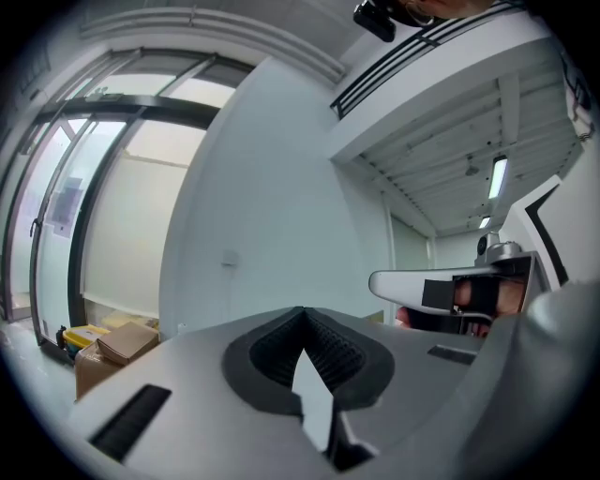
Estimate the camera's range to point (312, 134). In meters, please. Return JSON. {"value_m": 1.33}
Estimate the camera's range to point (307, 127). In meters, please. Return JSON. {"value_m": 1.31}
Estimate the camera's range to point (330, 115). In meters, please. Return JSON. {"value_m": 1.64}
Estimate the camera's range to point (284, 175). In meters, please. Return JSON. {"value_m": 1.04}
Estimate the camera's range to point (369, 206). In meters, please. Return JSON. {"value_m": 1.64}
Estimate the camera's range to point (357, 274). In meters, please. Return JSON. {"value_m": 1.30}
